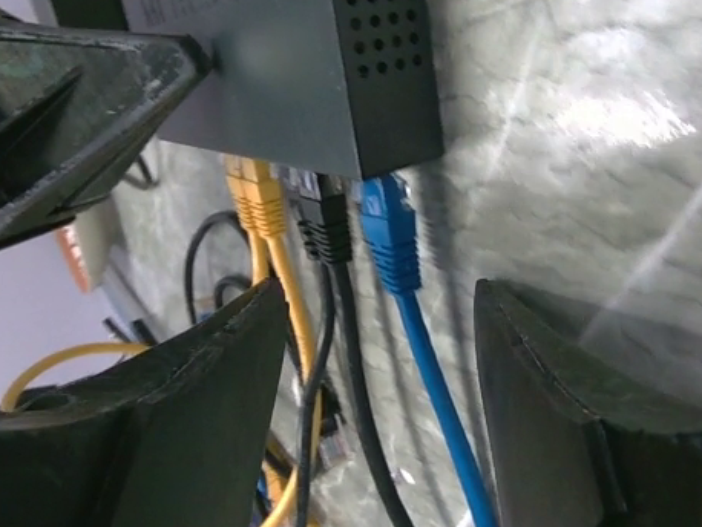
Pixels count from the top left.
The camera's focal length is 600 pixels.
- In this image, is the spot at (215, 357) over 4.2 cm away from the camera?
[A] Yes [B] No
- [A]
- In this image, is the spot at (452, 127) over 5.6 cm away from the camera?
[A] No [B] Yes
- [B]
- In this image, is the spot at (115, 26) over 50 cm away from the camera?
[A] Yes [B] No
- [B]
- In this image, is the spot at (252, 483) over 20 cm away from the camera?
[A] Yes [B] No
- [B]
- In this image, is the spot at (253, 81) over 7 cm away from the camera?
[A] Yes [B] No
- [A]
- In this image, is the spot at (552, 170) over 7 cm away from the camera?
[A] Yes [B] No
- [A]
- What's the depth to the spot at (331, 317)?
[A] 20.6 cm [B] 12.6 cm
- [A]
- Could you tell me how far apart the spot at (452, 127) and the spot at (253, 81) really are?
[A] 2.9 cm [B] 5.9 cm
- [B]
